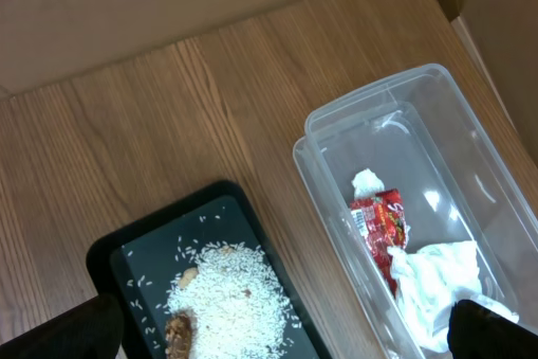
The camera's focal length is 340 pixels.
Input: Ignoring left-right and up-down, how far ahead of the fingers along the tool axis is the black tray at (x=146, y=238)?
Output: 268 mm
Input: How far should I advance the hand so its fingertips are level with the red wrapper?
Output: 286 mm
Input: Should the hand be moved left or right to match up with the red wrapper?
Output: Right
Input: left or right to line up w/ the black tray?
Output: Left
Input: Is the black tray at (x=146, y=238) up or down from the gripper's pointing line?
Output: Down
